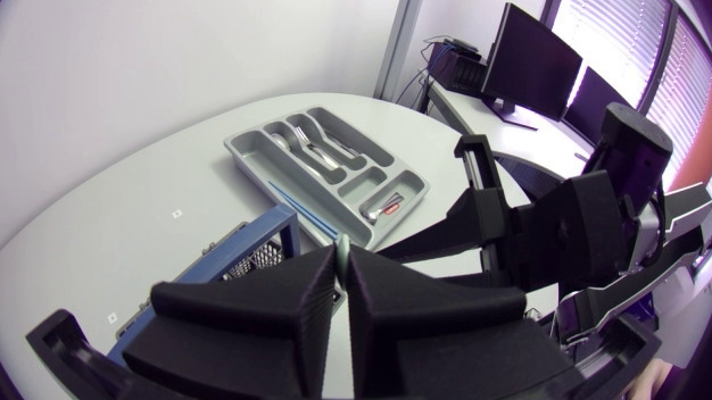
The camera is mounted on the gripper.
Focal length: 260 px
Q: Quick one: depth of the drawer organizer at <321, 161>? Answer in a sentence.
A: Seen from the camera, the drawer organizer at <321, 161> lies at a depth of 53.6 centimetres.
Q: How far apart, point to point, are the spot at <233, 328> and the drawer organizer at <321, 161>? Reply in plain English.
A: Straight-line distance, the spot at <233, 328> to the drawer organizer at <321, 161>: 51.2 centimetres.
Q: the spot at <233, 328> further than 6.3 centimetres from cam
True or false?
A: False.
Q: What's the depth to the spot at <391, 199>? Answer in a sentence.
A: Measured from the camera, the spot at <391, 199> is 53.2 centimetres away.
